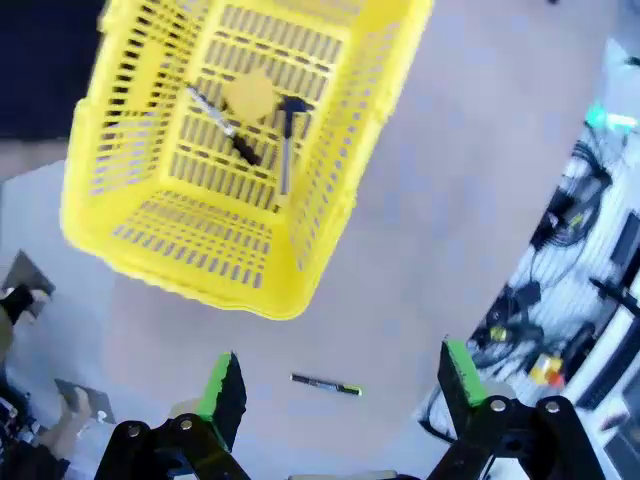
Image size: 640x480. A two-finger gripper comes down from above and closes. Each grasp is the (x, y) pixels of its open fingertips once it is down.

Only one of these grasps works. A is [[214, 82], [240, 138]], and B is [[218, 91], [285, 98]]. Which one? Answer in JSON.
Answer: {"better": "B", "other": "slips"}

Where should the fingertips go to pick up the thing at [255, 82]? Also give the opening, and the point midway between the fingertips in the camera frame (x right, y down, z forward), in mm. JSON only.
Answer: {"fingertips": [[227, 113], [280, 81]], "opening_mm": 79, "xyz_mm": [-84, -188, 434]}

